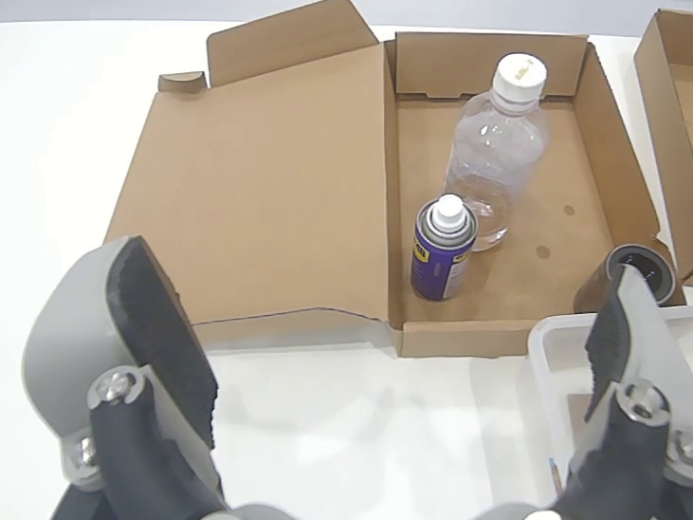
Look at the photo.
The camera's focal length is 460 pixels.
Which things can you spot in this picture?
Cardboard boxes, a clear bottle, a spray can, a dark cylinder, a plastic tub and gripper fingers.
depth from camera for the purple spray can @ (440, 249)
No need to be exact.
around 13 in
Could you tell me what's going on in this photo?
A gripper's two fingers reach over a white table towards an open cardboard box holding a clear bottle, a spray can and a dark cylinder.
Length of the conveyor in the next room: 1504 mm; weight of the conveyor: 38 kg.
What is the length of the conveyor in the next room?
1504 mm
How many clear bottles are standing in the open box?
There is one clear bottle in the box.
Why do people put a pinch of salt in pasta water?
It seasons the pasta as it cooks, so it tastes better.
